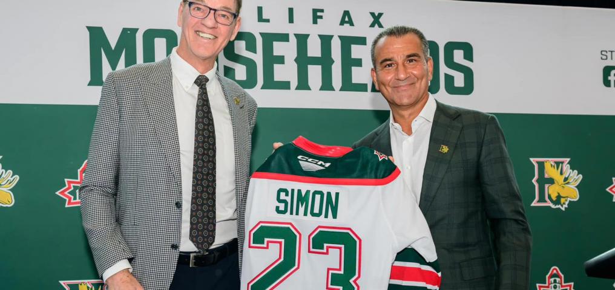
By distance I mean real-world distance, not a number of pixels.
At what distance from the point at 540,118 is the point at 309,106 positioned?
1.55 metres

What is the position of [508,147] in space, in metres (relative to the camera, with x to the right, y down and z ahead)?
(1.30, 0.02, 3.39)

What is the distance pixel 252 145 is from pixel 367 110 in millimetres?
739

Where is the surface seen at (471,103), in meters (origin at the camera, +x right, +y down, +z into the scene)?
(1.06, -0.27, 3.38)

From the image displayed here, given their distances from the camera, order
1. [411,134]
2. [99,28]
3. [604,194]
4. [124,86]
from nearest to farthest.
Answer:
[124,86] → [411,134] → [99,28] → [604,194]

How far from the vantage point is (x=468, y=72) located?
338 cm

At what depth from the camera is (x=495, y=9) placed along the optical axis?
3439mm

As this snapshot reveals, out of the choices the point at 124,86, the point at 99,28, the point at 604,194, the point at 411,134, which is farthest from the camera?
the point at 604,194

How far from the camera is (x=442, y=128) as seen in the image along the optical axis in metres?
1.96

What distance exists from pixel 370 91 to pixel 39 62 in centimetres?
188

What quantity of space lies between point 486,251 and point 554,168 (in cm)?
181

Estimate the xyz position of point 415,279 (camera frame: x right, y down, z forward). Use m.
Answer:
(0.36, 0.45, 1.75)

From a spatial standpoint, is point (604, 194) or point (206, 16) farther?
point (604, 194)

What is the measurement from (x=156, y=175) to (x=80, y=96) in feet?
4.83

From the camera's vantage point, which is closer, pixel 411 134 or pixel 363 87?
pixel 411 134

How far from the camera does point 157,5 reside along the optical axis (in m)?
3.01

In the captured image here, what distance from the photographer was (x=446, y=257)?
1.86 metres

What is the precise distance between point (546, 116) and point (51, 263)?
10.3 feet

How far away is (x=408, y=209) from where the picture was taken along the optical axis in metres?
1.72

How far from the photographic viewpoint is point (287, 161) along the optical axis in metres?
1.86

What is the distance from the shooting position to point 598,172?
11.4 feet

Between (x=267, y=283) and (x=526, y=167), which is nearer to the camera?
(x=267, y=283)

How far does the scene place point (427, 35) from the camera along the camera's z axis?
3.33 metres
